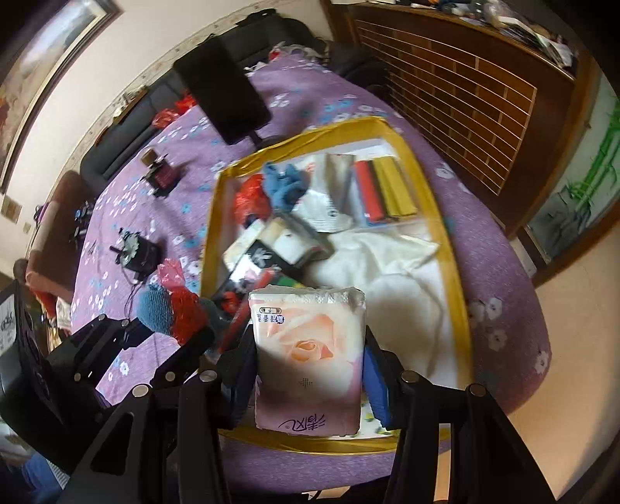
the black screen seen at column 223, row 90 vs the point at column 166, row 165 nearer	the black screen seen at column 223, row 90
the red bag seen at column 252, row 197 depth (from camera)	0.26 m
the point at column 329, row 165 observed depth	0.24 m
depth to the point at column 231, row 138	0.28 m
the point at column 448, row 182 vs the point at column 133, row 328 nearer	the point at column 133, row 328
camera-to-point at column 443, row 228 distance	0.16 m
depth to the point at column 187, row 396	0.06 m
